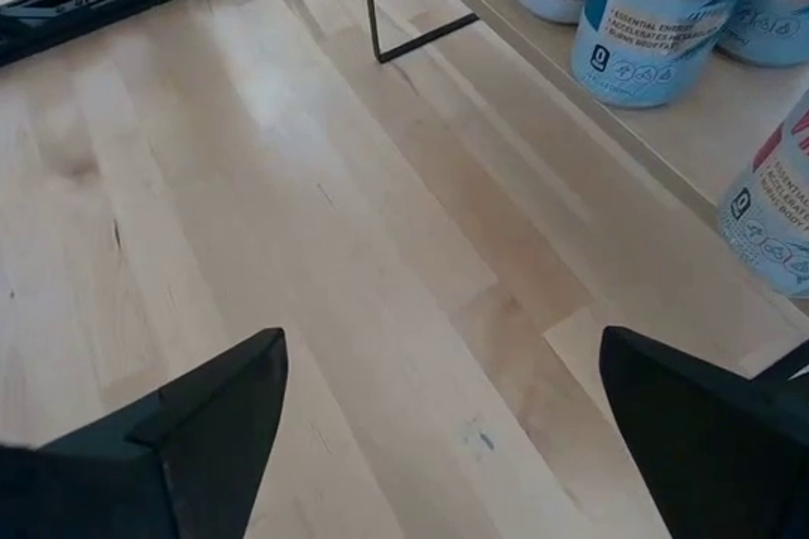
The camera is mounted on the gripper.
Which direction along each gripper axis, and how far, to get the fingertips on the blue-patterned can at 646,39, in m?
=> right by 0.088 m, then up by 0.074 m, then forward by 0.116 m
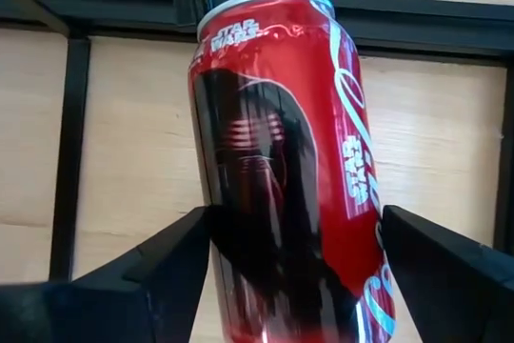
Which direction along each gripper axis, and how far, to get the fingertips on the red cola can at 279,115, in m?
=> left by 0.006 m, then up by 0.039 m, then back by 0.003 m
